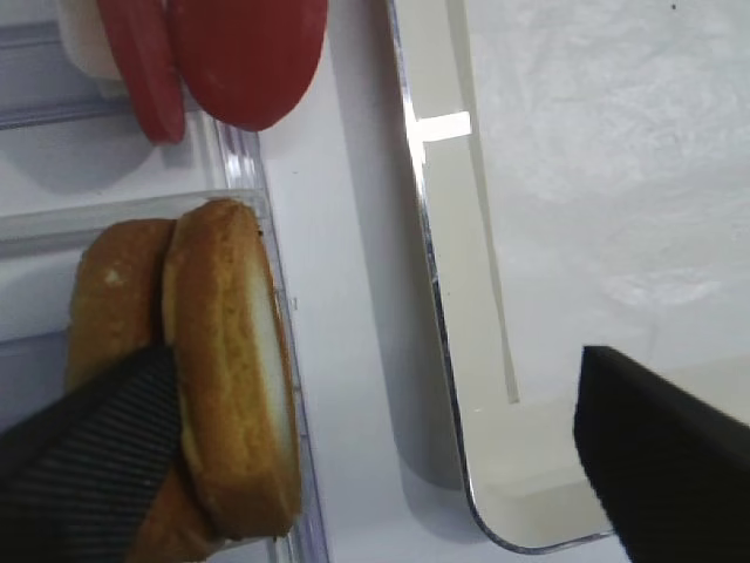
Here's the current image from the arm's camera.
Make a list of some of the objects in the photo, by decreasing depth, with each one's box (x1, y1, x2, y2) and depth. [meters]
1. white paper sheet: [466, 0, 750, 402], 0.246 m
2. white metal tray: [390, 0, 750, 554], 0.244 m
3. clear plastic container: [0, 113, 328, 563], 0.215 m
4. clear plastic container: [0, 0, 129, 129], 0.212 m
5. red plastic utensil: [168, 0, 328, 130], 0.177 m
6. red plastic utensil: [97, 0, 185, 144], 0.147 m
7. bread bun: [66, 219, 218, 563], 0.128 m
8. bread bun: [163, 199, 301, 540], 0.125 m

